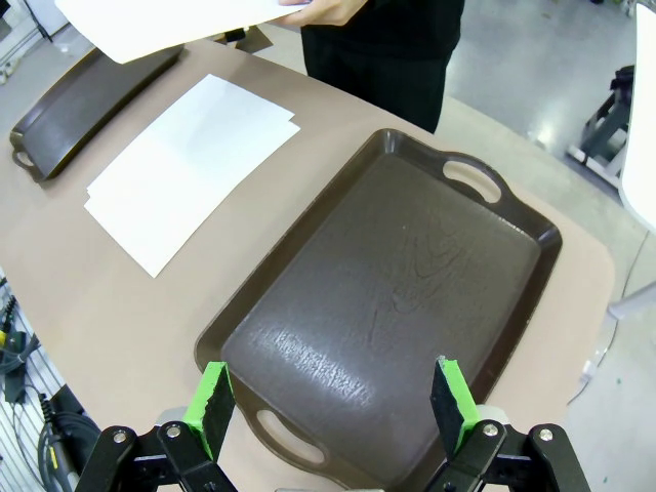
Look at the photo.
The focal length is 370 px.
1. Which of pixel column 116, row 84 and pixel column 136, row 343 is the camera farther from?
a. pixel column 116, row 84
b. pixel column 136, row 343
a. pixel column 116, row 84
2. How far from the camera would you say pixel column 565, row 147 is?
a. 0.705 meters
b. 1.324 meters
b. 1.324 meters
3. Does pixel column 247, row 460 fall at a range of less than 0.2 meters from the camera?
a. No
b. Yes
a. No
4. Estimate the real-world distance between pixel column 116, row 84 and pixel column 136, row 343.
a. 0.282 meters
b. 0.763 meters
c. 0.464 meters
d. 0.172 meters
c. 0.464 meters
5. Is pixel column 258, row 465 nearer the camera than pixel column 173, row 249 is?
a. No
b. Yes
b. Yes
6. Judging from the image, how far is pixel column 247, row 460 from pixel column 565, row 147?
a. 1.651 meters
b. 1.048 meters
a. 1.651 meters
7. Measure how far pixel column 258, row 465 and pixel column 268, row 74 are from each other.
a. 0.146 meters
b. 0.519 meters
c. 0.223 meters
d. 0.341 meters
b. 0.519 meters
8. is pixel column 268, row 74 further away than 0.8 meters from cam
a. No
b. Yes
a. No
